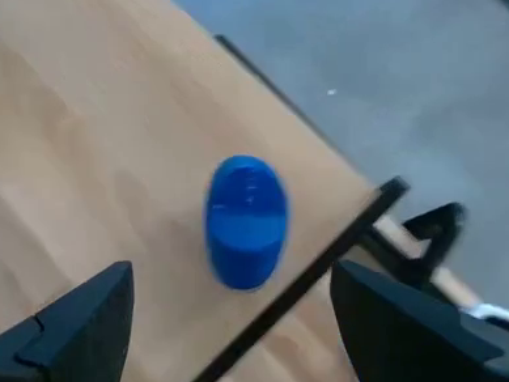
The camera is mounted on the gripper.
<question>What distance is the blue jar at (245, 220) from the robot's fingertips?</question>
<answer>about 92 millimetres</answer>
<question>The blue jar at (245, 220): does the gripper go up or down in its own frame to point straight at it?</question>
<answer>down</answer>
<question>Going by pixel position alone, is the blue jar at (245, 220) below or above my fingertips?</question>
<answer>above</answer>
